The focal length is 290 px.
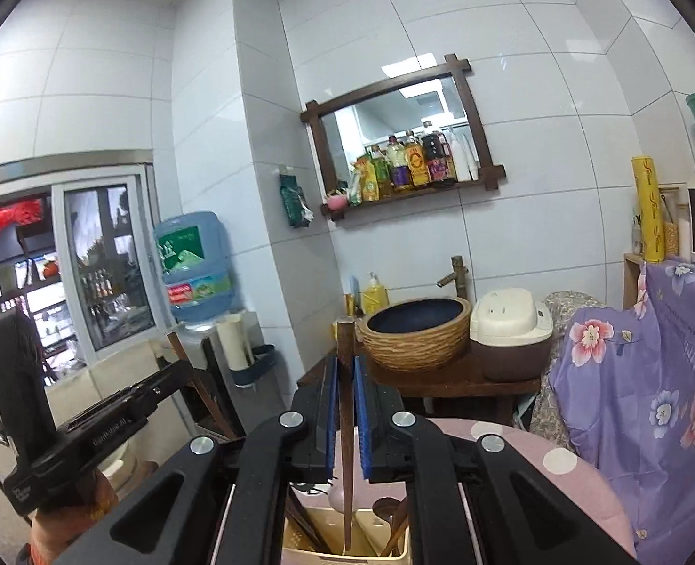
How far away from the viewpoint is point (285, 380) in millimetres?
1083

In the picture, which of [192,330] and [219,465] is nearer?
[219,465]

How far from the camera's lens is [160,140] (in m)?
1.020

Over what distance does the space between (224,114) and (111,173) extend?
20.94 inches

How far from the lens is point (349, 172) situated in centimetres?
120.1

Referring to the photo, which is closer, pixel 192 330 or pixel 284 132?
pixel 192 330

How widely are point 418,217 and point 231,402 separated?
0.983 m

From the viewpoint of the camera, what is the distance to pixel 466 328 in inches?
32.09

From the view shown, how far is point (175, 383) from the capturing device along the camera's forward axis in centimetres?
16.9

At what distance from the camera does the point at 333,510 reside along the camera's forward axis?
0.264 meters

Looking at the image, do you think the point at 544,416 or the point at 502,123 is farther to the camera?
the point at 502,123

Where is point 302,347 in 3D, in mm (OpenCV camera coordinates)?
(-163, 236, 1033)

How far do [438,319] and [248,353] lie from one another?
2.218 feet

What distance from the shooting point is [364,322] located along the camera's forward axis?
0.996 meters

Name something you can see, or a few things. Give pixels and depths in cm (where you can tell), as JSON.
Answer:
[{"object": "purple flower cloth", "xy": [636, 376]}, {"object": "round table", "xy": [556, 452], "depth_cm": 36.3}, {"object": "cream holder", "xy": [349, 555]}, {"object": "window", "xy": [105, 262]}]

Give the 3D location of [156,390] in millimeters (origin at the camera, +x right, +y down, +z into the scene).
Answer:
(-126, 71, 151)

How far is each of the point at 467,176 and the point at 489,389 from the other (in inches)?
27.79

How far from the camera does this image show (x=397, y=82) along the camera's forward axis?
3.091ft
